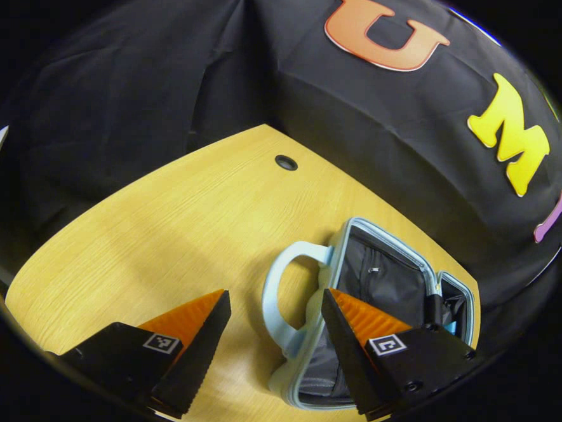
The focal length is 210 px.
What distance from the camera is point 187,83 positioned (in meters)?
0.324

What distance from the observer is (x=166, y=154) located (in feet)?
1.450

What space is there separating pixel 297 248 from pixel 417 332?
0.147 metres

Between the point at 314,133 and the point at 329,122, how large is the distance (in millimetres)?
51

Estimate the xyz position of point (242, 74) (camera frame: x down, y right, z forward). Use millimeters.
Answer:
(-378, -95, 379)

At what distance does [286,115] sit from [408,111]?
0.995ft

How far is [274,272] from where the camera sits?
0.562 feet

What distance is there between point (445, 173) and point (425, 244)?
0.235 meters

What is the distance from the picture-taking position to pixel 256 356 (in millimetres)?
145

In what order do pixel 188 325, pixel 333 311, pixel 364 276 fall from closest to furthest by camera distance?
pixel 188 325 → pixel 333 311 → pixel 364 276

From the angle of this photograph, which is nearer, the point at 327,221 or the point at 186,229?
the point at 186,229

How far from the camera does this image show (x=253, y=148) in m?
0.374

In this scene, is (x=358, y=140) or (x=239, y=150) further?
(x=358, y=140)

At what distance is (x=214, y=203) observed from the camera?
24.6 centimetres

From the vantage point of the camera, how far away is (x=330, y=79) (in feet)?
1.170

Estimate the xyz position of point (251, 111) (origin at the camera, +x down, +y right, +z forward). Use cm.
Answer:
(-29.6, -7.9, 46.5)

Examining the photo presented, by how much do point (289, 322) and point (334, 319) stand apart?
0.333ft

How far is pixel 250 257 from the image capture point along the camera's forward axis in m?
0.221

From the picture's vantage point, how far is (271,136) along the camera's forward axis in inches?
17.33

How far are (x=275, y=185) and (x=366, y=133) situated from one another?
0.278m

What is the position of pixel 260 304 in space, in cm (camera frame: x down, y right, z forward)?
(11.0, -2.2, 18.7)

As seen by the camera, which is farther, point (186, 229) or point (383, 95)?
point (383, 95)

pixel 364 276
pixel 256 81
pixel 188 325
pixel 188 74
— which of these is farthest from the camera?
pixel 256 81
